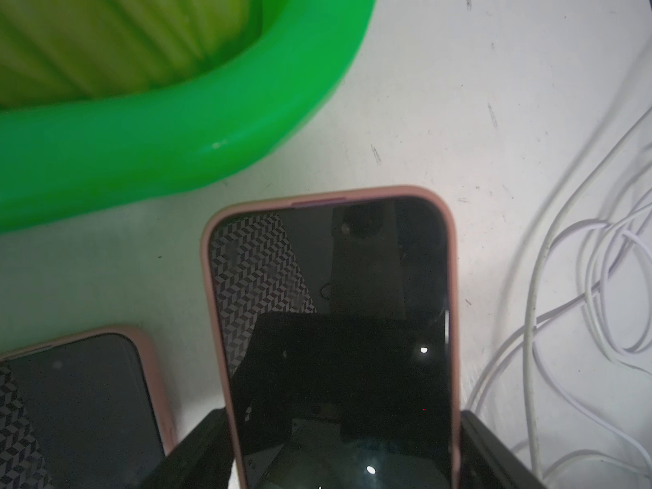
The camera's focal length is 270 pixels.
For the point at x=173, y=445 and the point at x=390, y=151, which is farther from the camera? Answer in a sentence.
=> Between the point at x=173, y=445 and the point at x=390, y=151, the more distant from the lens is the point at x=390, y=151.
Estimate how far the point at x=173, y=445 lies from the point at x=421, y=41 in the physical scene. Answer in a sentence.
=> The direct distance between the point at x=421, y=41 and the point at x=173, y=445 works out to 26.6 cm.
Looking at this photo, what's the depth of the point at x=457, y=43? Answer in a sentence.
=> The point at x=457, y=43 lies at roughly 20.3 cm from the camera.
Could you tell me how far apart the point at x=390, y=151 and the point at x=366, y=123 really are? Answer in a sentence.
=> Taking depth into account, the point at x=390, y=151 and the point at x=366, y=123 are 2.2 cm apart.
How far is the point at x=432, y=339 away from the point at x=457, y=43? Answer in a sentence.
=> The real-world distance between the point at x=432, y=339 and the point at x=457, y=43 is approximately 20.8 cm.
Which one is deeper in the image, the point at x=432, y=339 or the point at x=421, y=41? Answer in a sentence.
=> Of the point at x=421, y=41 and the point at x=432, y=339, the more distant from the viewpoint is the point at x=421, y=41.
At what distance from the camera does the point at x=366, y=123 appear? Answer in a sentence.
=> In this image, the depth of the point at x=366, y=123 is roughly 17.0 cm.
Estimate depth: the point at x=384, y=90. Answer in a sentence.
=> The camera is separated from the point at x=384, y=90 by 17.7 cm.
